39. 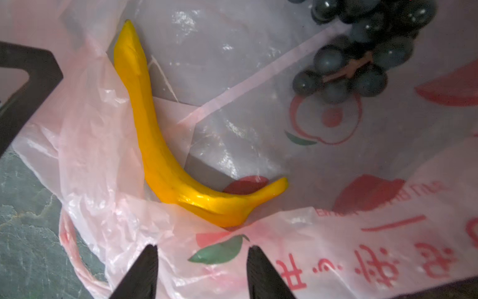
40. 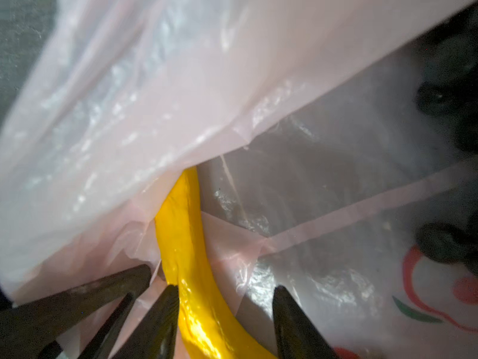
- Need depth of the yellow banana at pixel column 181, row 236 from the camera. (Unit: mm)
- 121mm.
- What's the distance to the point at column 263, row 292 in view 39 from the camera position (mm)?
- 79mm.
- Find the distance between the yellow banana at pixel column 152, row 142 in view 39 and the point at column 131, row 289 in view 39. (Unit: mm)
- 110mm.
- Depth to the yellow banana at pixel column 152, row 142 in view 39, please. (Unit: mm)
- 157mm.
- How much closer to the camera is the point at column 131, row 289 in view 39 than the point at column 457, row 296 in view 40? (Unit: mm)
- 47mm.
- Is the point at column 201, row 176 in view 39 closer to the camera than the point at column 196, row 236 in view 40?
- No.
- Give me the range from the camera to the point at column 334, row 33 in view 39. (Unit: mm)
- 166mm.
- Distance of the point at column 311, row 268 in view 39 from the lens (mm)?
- 122mm.
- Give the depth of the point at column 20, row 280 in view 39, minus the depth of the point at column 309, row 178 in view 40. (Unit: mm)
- 91mm.
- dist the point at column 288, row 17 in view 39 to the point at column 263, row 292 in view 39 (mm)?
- 172mm.
